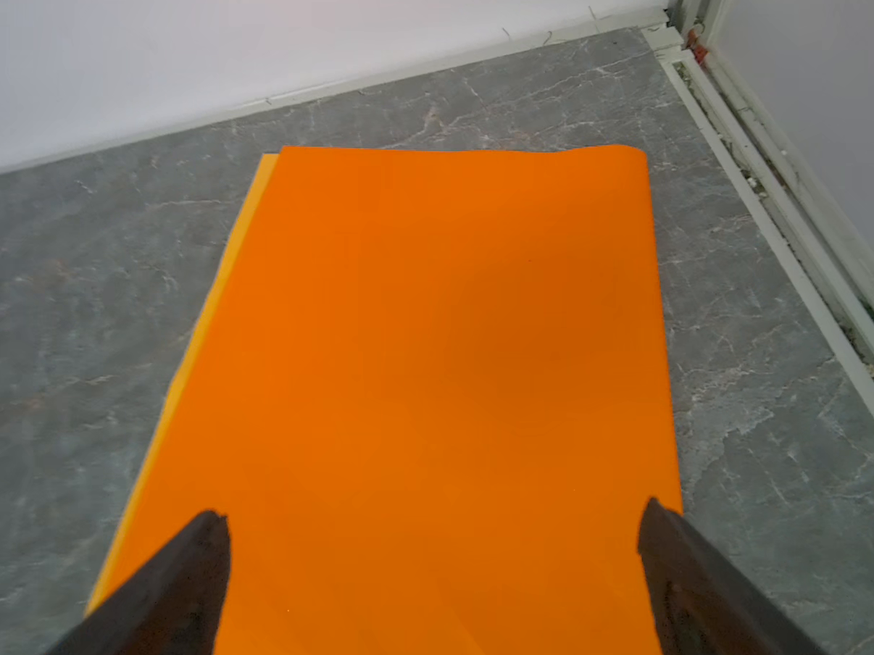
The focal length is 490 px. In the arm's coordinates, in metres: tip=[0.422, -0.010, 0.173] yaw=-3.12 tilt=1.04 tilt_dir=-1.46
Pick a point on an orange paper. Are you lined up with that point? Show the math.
Orange paper: at (433, 332)
Spot straight below the gripper: (482, 570)
Gap right in the image ≈ -0.022 m
Gap up in the image ≈ 0.110 m
Image right, in the arm's axes = (cos(yaw), sin(yaw)) = (cos(-3.12), sin(-3.12)) = (-1.000, -0.022)
Image up, in the arm's axes = (-sin(yaw), cos(yaw)) = (0.022, -1.000)
Move = gap right × image right + gap up × image up = -0.022 × (-1.000, -0.022) + 0.110 × (0.022, -1.000) = (0.024, -0.110) m
Target = tip + move = (0.422, -0.010) + (0.024, -0.110) = (0.446, -0.120) m
Distance to move = √(0.024² + (-0.110)²) = 0.113 m
Lined up (within 0.02 m)? 0.113 ≥ 0.02, so no
